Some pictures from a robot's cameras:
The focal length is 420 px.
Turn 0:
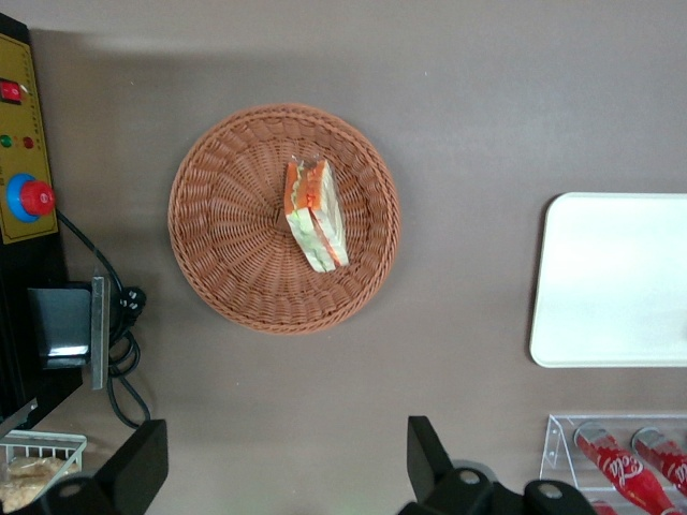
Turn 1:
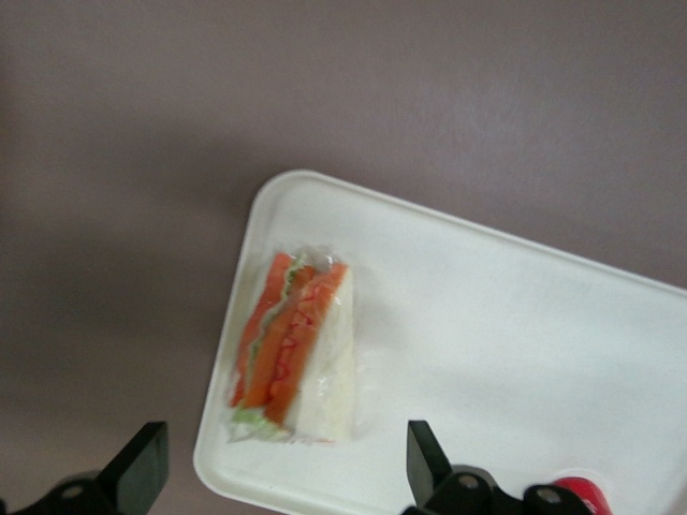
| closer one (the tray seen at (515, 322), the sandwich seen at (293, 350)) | the sandwich |
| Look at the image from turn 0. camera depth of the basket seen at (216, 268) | 0.559 m |
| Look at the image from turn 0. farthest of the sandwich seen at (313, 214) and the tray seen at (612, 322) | the tray |
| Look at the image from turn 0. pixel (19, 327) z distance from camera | 0.457 m |
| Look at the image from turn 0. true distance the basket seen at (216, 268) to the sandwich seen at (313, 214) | 0.184 m |
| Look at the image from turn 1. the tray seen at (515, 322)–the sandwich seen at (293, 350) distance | 0.161 m |
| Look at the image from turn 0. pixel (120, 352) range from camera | 0.600 m |
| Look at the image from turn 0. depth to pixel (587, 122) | 0.568 m |
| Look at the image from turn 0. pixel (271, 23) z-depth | 0.527 m |
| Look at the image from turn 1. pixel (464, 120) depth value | 0.258 m |
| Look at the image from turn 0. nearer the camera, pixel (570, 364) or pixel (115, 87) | pixel (115, 87) |
